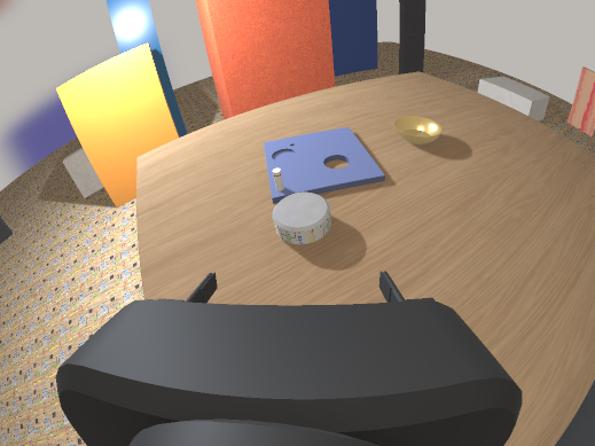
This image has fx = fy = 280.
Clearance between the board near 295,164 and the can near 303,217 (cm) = 2.6
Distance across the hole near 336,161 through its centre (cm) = 5.1
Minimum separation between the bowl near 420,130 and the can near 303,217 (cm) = 26.3
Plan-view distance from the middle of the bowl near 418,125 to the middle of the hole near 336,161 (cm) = 21.7
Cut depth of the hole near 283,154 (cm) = 0.5
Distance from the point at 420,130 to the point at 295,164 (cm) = 31.8
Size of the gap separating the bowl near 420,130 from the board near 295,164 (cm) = 8.5
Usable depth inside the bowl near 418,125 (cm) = 2.7
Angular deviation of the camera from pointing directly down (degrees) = 47
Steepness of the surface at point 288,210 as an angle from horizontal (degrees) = 0
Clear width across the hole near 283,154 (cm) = 4.9
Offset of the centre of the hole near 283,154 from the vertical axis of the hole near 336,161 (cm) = 11.6
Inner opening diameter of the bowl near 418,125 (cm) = 10.8
